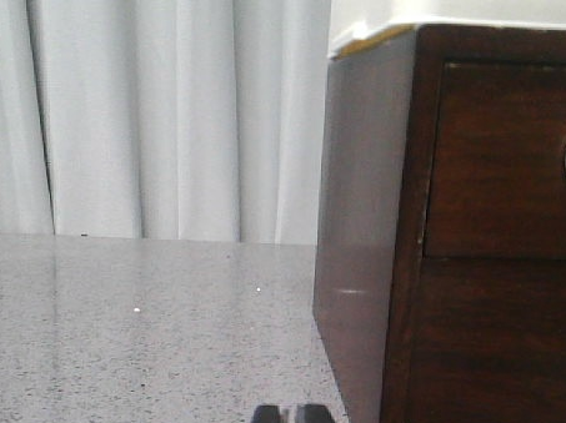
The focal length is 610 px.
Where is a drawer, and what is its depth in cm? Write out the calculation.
Location: (504, 196)
Edges: (557, 257), (561, 66)
Size in the image = √((561 − 557)² + (257 − 66)²) = 191 px
True size ≈ 8.0 cm
Depth = focal length × true size / size in the image = 610 × 8.0 / 191 = 25.5 cm
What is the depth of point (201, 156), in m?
0.74
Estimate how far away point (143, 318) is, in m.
0.51
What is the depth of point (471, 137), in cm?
25.7
